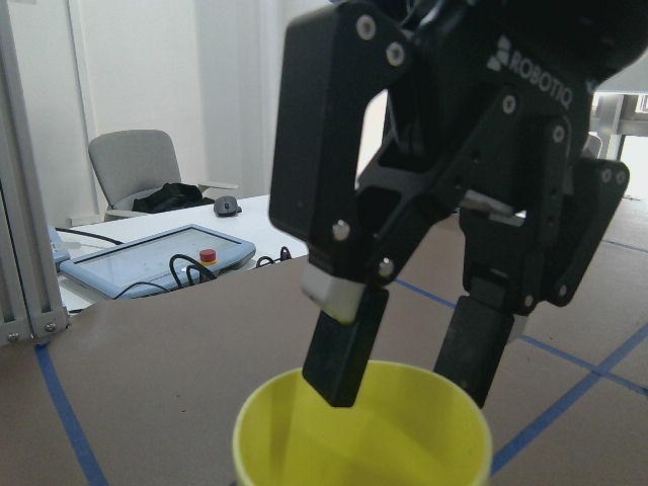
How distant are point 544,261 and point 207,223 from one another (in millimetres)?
1059

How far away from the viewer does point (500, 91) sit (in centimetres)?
13.4

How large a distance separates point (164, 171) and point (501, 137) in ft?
6.696

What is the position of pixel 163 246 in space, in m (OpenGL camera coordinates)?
(-0.317, -0.003, -0.928)

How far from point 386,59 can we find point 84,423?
36.8 cm

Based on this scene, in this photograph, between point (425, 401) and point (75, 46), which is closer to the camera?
point (425, 401)

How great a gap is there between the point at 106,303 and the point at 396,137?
0.497m

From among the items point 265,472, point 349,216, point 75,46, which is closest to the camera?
point 349,216

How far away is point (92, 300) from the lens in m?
0.765

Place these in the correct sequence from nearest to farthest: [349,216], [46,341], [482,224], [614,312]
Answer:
[349,216]
[482,224]
[46,341]
[614,312]

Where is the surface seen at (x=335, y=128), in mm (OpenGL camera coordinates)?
(3, 29, -115)

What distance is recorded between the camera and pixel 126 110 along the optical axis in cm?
226.4

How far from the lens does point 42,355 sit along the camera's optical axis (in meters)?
0.442

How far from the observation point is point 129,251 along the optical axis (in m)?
0.901

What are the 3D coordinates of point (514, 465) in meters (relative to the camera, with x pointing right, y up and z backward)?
(0.135, -0.156, -0.331)

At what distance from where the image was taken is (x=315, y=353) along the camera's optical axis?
146mm

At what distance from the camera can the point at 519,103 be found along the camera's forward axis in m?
0.141

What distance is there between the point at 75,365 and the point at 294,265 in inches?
12.15

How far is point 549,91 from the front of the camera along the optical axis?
14.9 centimetres

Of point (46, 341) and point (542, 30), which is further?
point (46, 341)

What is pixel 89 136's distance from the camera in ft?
7.151

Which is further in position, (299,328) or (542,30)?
(299,328)

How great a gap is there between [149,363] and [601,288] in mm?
557
